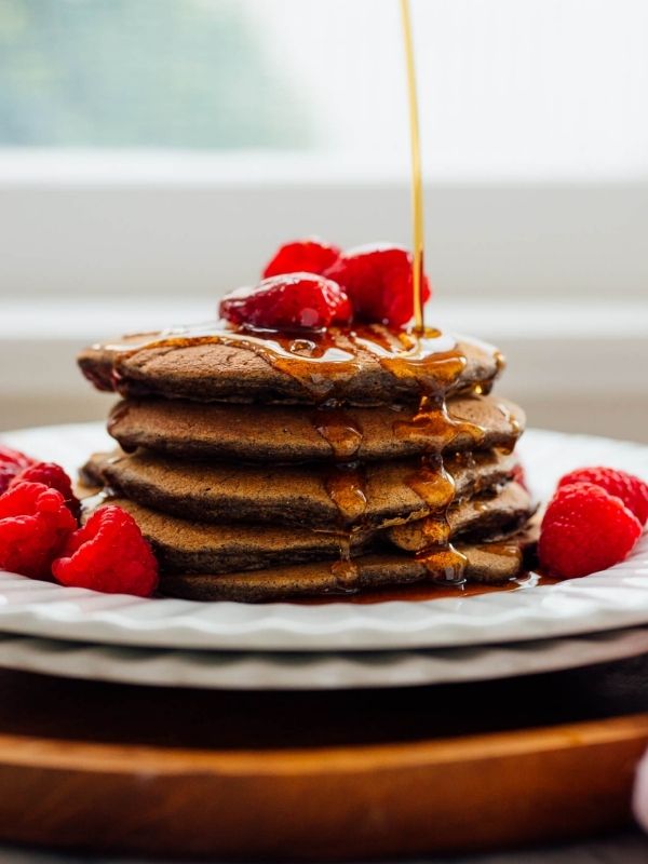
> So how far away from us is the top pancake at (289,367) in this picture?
36.5 cm.
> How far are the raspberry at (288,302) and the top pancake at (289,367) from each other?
2.3 cm.
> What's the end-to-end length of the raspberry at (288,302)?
2.8 cm.
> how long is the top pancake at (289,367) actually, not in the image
8.9 cm.
